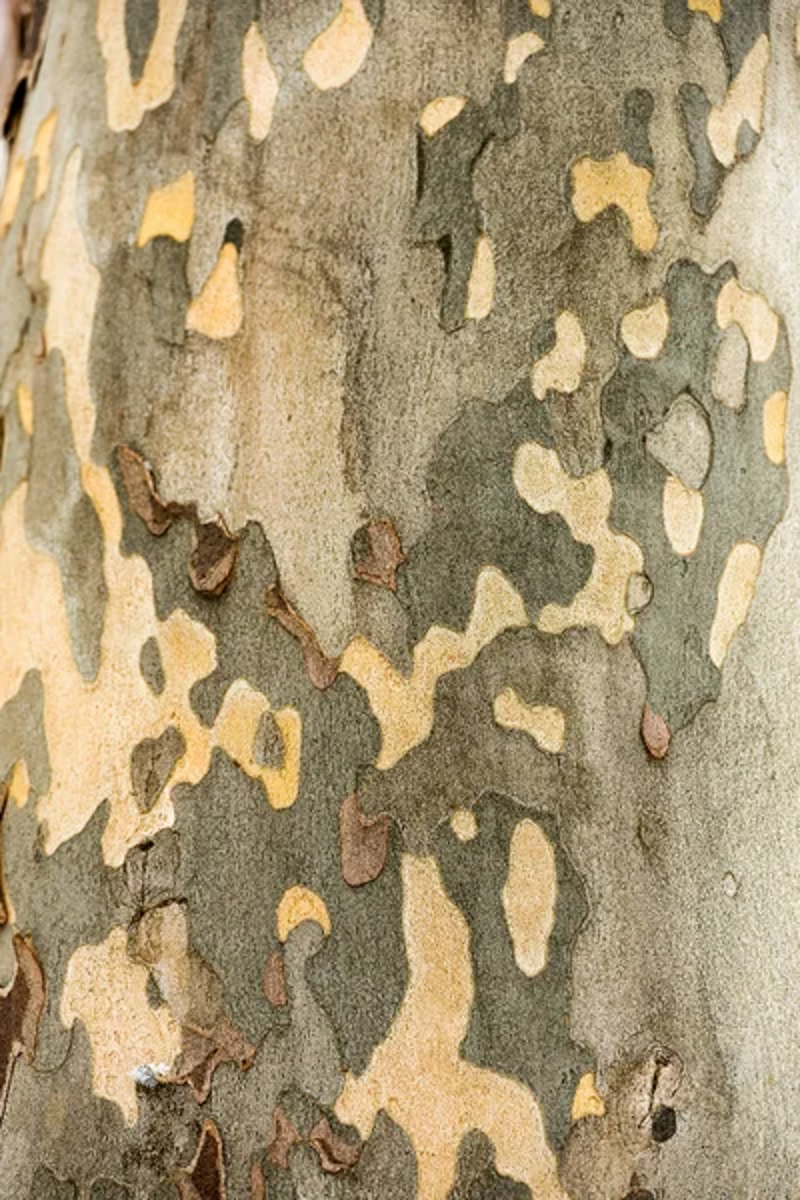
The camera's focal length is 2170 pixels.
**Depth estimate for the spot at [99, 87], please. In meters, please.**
I'd estimate 1.156 m.

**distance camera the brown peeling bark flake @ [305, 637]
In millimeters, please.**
1005 mm, roughly.

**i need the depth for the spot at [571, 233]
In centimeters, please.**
Estimated at 103.1 cm.

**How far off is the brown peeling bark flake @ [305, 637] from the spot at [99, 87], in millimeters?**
Around 347 mm.

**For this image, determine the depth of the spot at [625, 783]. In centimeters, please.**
The camera is 98.0 cm from the spot at [625, 783].

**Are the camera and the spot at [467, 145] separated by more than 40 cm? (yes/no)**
Yes.

